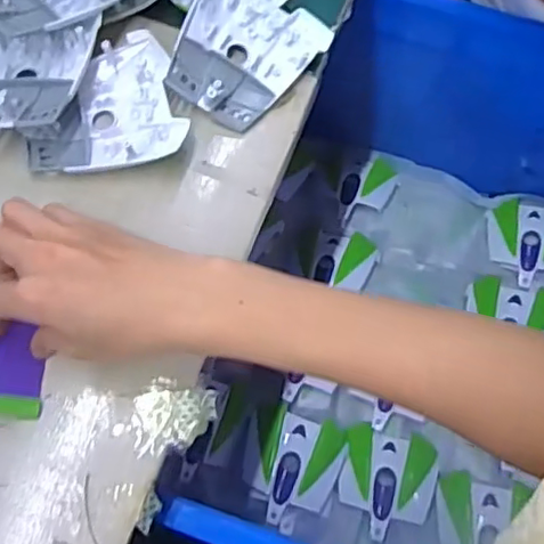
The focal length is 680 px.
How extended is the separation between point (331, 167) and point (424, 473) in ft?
1.128

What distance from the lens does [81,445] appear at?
384 mm

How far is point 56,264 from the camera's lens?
1.090 feet

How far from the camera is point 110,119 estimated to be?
46.0 centimetres

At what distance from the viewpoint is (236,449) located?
672 millimetres

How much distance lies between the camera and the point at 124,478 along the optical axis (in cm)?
37.9

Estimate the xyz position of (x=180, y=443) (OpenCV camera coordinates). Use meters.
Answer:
(-0.053, 0.094, 0.392)

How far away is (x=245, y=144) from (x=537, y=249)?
43.6 centimetres

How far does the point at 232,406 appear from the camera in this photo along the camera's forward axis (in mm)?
685

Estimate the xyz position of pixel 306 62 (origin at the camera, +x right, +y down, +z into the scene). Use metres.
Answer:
(0.023, -0.151, 0.481)

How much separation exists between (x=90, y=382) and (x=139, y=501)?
71mm

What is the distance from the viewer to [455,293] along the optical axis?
78.4cm

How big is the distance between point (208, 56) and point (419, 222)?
1.289ft

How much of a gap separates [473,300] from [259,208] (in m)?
0.403

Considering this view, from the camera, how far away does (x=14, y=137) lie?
0.444m

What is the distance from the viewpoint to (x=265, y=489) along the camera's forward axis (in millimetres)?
644

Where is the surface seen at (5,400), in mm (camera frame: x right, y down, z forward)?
(-153, 72, 384)

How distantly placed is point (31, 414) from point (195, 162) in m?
0.192
